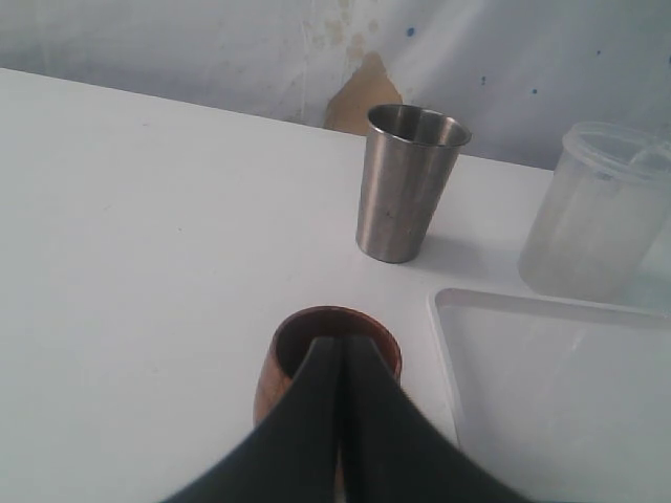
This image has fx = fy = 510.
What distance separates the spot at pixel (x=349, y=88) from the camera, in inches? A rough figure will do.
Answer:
30 in.
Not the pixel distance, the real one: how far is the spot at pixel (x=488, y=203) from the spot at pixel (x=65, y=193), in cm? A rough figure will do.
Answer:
46 cm.
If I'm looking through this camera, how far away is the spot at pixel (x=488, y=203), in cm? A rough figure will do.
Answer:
62 cm.
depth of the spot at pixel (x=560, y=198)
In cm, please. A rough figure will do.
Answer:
44 cm.
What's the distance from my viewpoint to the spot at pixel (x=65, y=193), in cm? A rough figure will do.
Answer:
49 cm.
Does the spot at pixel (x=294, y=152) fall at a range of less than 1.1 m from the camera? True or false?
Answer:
True.
